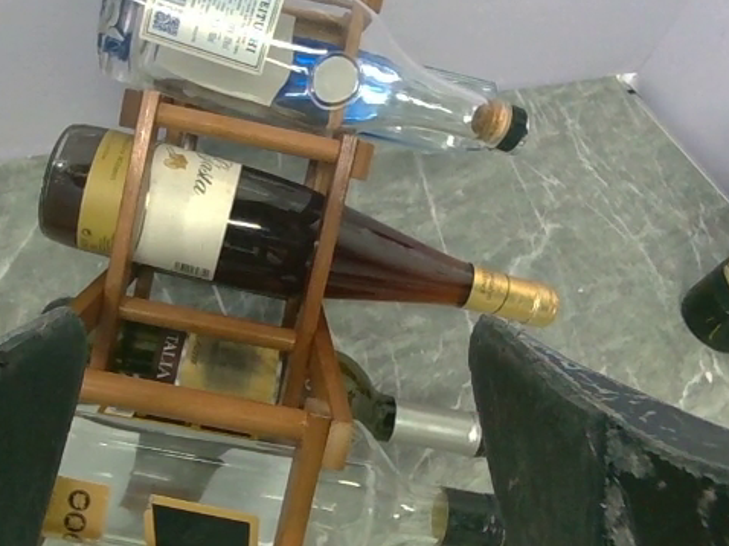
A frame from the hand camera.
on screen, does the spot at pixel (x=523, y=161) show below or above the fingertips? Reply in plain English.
The spot at pixel (x=523, y=161) appears above the fingertips in the image.
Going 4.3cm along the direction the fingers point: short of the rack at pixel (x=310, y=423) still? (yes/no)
no
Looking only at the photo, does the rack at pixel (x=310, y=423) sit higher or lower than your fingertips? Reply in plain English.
In the photo, the rack at pixel (x=310, y=423) appears lower than the fingertips.
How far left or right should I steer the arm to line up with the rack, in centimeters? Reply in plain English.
It's 0.9cm to the right.
